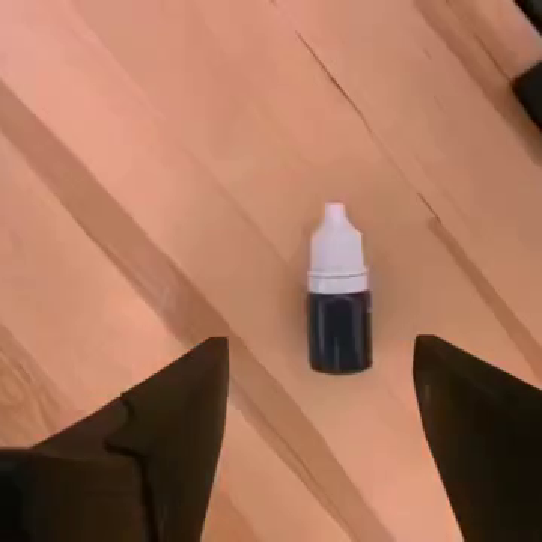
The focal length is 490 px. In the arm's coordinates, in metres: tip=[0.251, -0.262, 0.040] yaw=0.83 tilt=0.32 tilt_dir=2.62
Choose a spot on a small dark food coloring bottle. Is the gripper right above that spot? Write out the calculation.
Small dark food coloring bottle: at (339, 295)
Spot straight below the gripper: (324, 338)
Offset right in the picture ≈ 0.005 m
Offset up in the picture ≈ 0.013 m
Picture right, in the arm's axes = (cos(yaw), sin(yaw)) = (cos(0.83), sin(0.83)) = (0.675, 0.738)
Picture up, in the arm's axes = (-sin(yaw), cos(yaw)) = (-0.738, 0.675)
Move = offset right × picture right + offset up × picture up = 0.005 × (0.675, 0.738) + 0.013 × (-0.738, 0.675) = (-0.006, 0.012) m
New position = tip + move = (0.251, -0.262) + (-0.006, 0.012) = (0.245, -0.250) m
Length of the move = √((-0.006)² + 0.012²) = 0.013 m
Lined up (within 0.02 m)? 0.013 < 0.02, so yes
